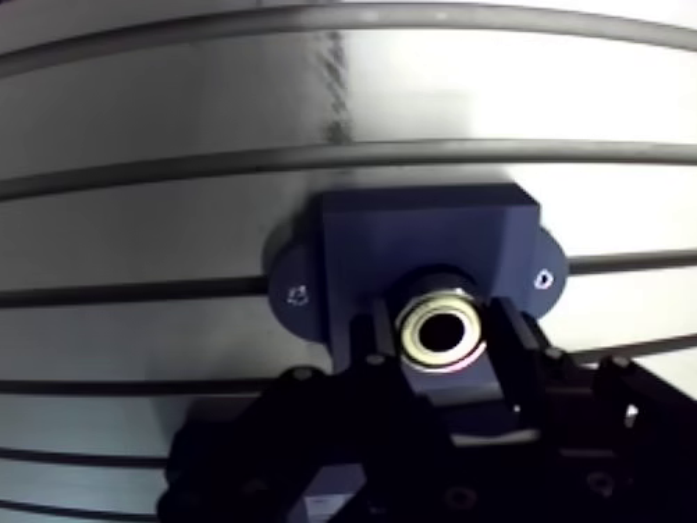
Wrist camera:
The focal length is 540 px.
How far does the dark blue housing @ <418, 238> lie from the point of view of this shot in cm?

I'd estimate 17.7 cm.

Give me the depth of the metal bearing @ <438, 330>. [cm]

18.1 cm or so.

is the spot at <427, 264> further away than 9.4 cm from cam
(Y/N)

Y

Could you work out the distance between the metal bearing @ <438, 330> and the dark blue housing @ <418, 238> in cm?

About 3.2 cm.

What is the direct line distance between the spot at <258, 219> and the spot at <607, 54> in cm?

~14.7 cm

